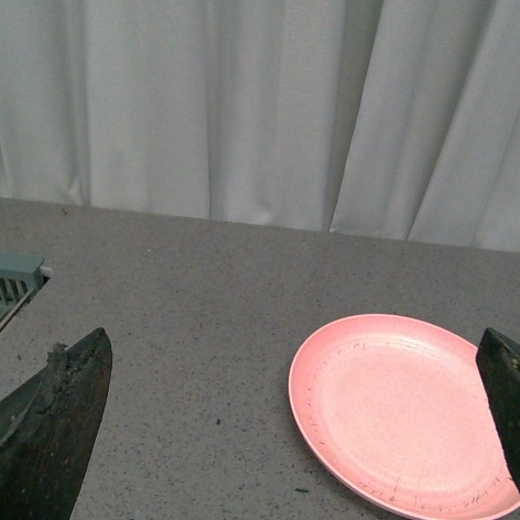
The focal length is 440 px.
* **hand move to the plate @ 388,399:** right by 13 centimeters / down by 27 centimeters / forward by 23 centimeters
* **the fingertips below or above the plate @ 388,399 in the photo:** above
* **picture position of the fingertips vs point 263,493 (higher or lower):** higher
